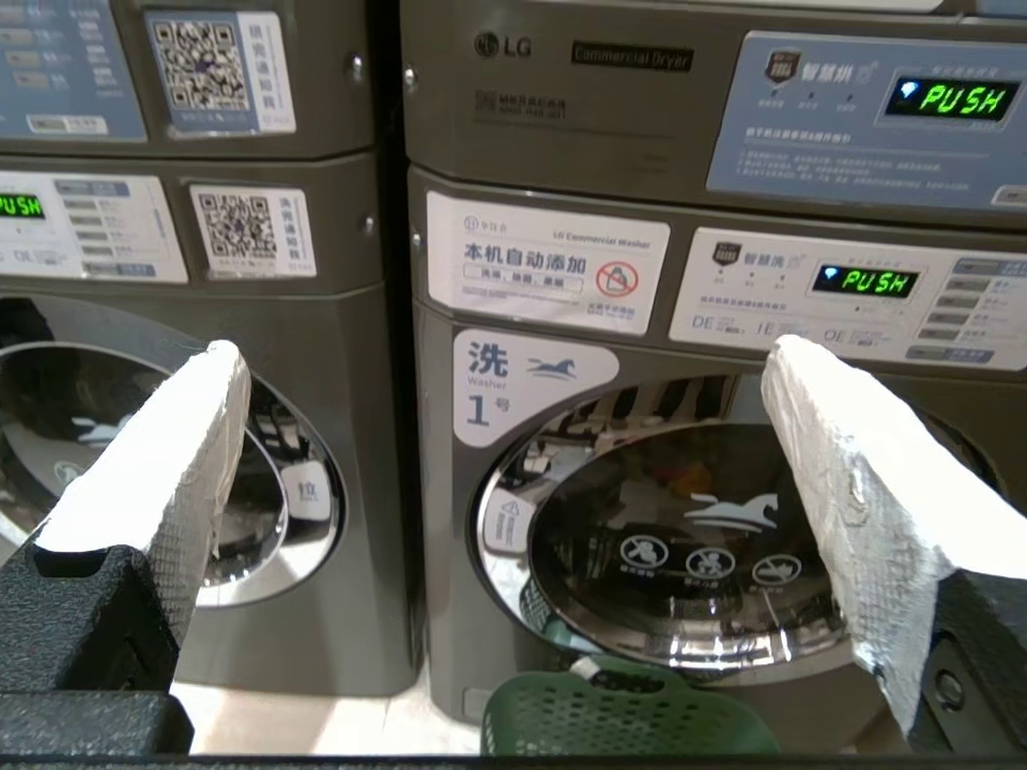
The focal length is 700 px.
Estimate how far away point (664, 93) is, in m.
0.460
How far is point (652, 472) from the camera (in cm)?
71.8
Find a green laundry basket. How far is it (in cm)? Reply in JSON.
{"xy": [612, 709], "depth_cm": 94.1}
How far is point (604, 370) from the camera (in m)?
0.626
